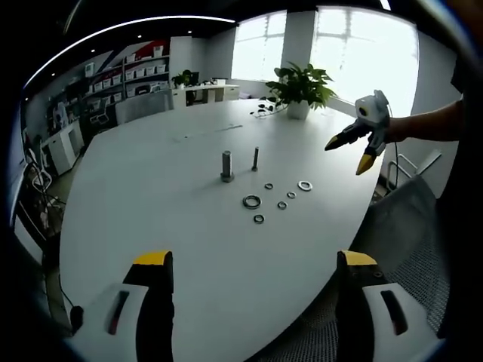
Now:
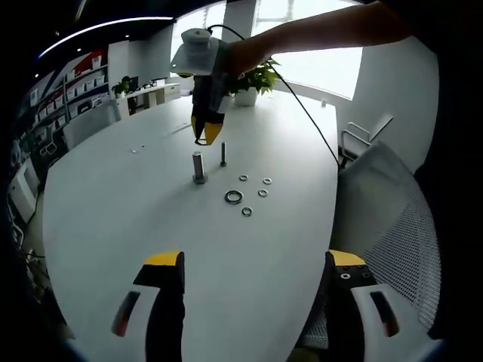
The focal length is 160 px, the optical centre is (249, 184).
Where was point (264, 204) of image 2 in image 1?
[280, 215]
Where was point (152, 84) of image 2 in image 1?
[212, 82]
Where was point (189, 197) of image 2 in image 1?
[211, 191]
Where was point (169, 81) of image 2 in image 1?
[230, 82]
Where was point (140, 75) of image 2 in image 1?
[201, 71]
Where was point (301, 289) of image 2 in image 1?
[280, 310]
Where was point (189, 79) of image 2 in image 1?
[249, 85]
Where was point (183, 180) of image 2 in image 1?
[211, 176]
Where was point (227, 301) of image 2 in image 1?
[203, 292]
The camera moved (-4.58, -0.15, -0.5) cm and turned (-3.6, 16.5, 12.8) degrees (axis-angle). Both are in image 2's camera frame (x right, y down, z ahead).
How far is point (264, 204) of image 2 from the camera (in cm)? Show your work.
Same point in image 1: (280, 215)
Lens distortion: small
With the camera's turn undone = (280, 215) rotated by (3.6, -16.5, -12.8) degrees = (239, 202)
Disparity in x = 239 - 264 = -25 px
Pixels from centre = 239 - 249 = -10 px
Depth = (focal length · move right - pixels from centre · move ahead) / disparity = (160 · (-4.58) - (-10) · (-0.5)) / (-25) = (-732.8 - 5) / (-25) = -737.8 / (-25) = 29.5 cm
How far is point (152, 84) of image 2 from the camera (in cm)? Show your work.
Same point in image 1: (212, 82)
Lens distortion: too large to triangulate
Depth by eye ≈ 253.4 cm
